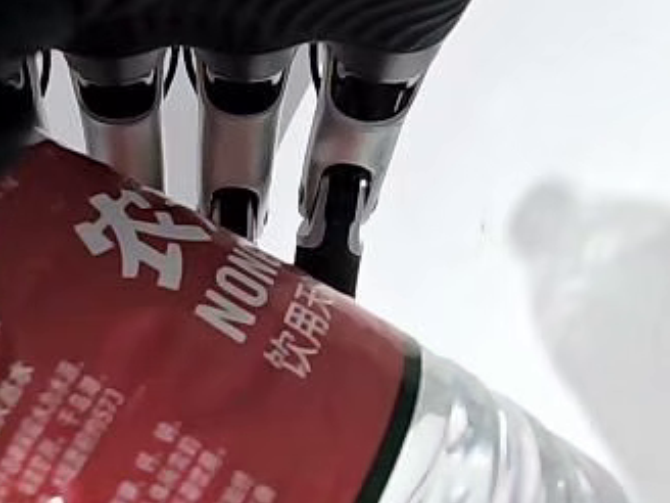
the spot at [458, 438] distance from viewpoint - 0.10 m.
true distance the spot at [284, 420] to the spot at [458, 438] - 0.03 m.
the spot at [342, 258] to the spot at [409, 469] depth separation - 0.06 m.
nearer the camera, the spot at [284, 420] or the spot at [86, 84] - The spot at [284, 420].
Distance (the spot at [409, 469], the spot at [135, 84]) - 0.09 m.
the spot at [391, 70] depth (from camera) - 0.11 m.
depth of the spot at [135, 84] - 0.12 m.
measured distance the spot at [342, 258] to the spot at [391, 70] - 0.05 m.
